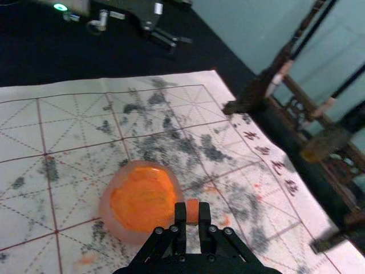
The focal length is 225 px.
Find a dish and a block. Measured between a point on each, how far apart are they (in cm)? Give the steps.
Dish: at (117, 213), depth ≈ 24.1 cm
Block: at (192, 212), depth ≈ 15.0 cm
Offset across the image ≈ 8.3 cm
Depth offset = 24.1 − 15.0 = 9.1 cm
Distance = √(offset across the image² + depth offset²) = √(8.3² + 9.1²) = 12.3 cm
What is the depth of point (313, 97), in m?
0.433
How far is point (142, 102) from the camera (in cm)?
38.3
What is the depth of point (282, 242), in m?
0.284
